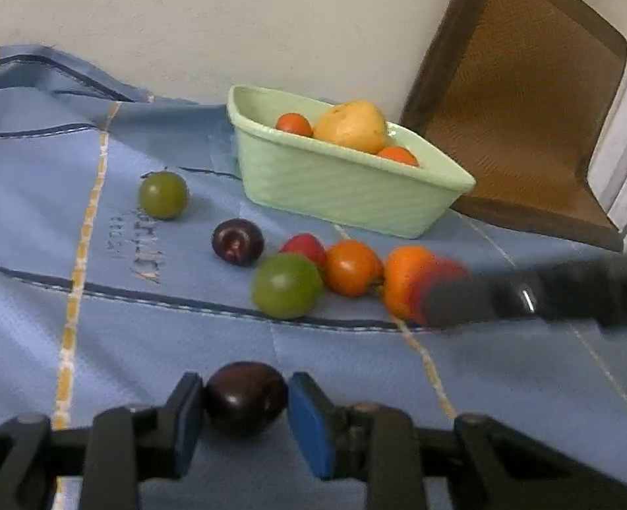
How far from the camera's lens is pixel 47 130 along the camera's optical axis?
303 mm

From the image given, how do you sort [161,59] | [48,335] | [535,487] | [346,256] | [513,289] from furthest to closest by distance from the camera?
[161,59]
[346,256]
[48,335]
[513,289]
[535,487]

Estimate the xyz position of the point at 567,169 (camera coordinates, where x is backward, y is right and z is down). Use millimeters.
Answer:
(-662, 385, -129)

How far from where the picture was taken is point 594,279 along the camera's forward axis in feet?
0.393

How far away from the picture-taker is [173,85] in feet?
1.377

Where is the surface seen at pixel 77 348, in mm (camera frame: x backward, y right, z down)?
(-163, -86, 34)

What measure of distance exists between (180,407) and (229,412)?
27 millimetres

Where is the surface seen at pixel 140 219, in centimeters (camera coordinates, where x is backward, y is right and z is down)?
(-25.8, -9.4, -2.0)

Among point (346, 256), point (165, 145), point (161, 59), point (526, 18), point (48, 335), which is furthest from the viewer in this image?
point (526, 18)

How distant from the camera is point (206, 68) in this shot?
0.423m

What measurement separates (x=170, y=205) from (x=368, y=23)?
31.3 cm

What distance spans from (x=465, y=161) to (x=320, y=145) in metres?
0.320

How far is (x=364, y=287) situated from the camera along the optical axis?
0.250 metres

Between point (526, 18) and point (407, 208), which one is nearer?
point (407, 208)

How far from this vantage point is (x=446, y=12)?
0.469 meters

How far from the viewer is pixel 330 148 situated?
0.287m

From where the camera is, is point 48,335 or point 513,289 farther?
point 48,335

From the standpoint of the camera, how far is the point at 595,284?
0.120 m

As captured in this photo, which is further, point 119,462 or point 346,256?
point 346,256

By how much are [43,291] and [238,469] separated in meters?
0.110

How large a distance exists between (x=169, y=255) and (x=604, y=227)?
0.594 meters

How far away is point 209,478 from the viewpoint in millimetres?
139

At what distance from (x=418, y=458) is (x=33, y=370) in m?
0.133
